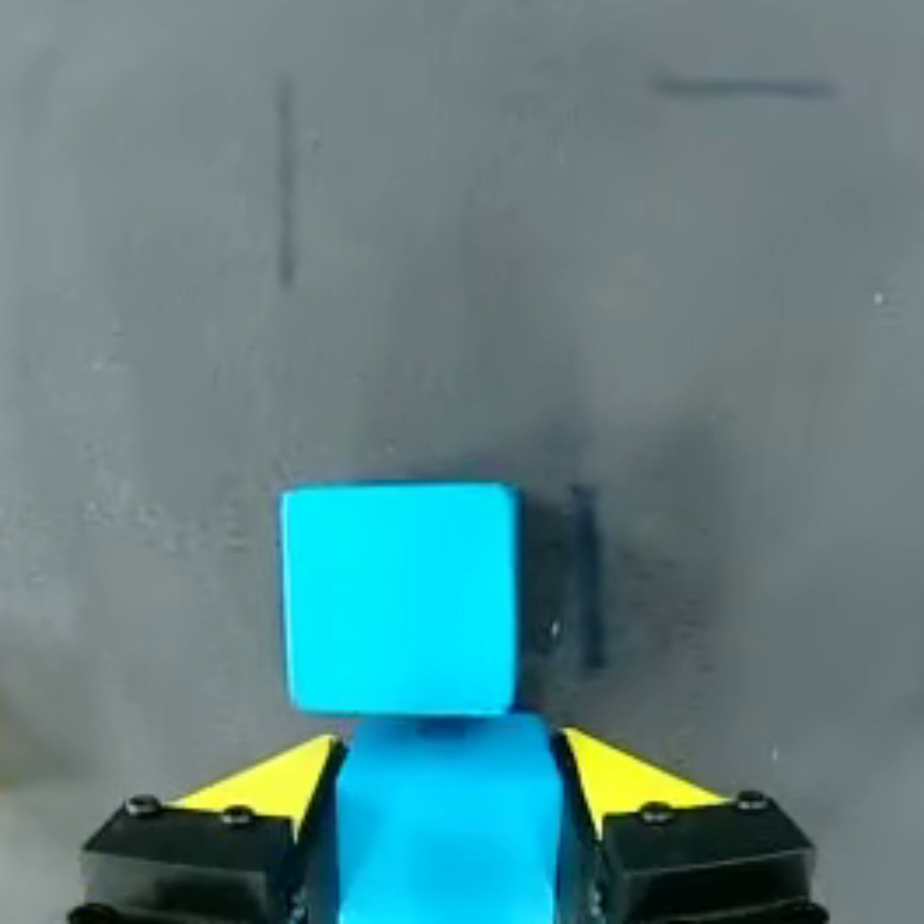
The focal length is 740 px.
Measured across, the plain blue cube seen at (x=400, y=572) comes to 3 centimeters.
